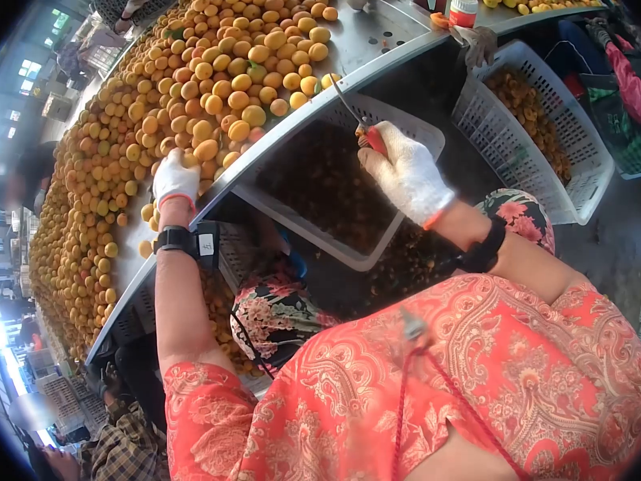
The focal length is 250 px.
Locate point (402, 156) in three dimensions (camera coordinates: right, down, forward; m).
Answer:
(0.088, -0.090, 0.242)

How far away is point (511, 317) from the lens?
0.154 meters

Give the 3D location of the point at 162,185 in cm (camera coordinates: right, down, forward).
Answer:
(-25.4, -8.7, 32.7)

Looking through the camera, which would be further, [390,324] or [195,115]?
[195,115]

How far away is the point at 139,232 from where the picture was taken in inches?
20.37

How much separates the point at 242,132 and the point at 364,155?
239mm

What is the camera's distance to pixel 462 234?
23.3cm

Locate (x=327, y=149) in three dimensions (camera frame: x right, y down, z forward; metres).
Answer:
(0.022, -0.276, 0.709)

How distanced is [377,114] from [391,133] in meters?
0.343

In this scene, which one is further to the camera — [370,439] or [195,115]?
[195,115]

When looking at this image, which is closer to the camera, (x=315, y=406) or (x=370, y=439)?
(x=370, y=439)

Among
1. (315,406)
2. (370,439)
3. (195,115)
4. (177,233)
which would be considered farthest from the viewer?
(195,115)

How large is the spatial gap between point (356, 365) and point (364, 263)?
1.007 feet

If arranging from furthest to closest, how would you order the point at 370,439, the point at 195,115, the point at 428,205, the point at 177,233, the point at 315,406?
the point at 195,115
the point at 177,233
the point at 428,205
the point at 315,406
the point at 370,439

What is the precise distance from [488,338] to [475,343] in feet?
0.042

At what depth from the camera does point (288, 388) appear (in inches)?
8.71

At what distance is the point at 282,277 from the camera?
0.500 metres

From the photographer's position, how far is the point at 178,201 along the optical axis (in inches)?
12.31

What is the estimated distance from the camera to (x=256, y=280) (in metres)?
0.470

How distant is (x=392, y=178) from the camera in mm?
251

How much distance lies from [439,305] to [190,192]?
0.370 metres

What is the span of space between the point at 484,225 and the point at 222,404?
1.052 feet

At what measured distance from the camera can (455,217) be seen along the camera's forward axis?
23.3cm
